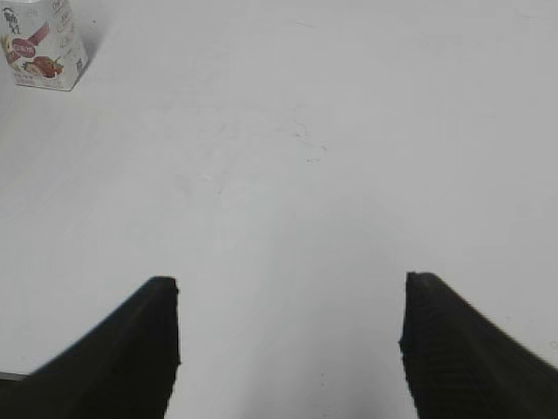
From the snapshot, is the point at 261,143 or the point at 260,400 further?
the point at 261,143

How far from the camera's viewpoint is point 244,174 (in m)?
0.434

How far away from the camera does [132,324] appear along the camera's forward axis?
0.094m

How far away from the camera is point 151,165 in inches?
17.21

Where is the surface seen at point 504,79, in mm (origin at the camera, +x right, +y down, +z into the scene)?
(234, -135, 522)

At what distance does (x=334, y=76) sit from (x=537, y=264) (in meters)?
0.261

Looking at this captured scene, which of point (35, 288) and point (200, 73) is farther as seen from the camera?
point (200, 73)

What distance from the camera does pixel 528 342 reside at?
1.163 feet

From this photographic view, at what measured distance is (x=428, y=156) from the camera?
456 mm

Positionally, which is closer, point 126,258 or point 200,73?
point 126,258

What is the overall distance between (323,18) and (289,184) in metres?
0.244

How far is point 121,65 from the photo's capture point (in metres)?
0.510

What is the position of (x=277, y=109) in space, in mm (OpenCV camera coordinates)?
(-1, -95, 483)

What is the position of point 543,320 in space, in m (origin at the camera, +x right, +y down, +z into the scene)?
(0.192, 0.081, 0.365)

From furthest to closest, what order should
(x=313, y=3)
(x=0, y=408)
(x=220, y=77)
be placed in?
(x=313, y=3) > (x=220, y=77) > (x=0, y=408)

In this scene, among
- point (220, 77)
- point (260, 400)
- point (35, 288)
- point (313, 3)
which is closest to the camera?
point (260, 400)

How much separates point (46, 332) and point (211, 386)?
0.116 meters

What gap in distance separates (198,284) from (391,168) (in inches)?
7.71

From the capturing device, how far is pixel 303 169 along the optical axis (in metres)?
0.440

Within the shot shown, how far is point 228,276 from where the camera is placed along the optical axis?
376 mm

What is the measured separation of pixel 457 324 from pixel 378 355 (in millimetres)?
267

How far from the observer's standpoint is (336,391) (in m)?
0.330

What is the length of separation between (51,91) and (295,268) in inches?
11.39
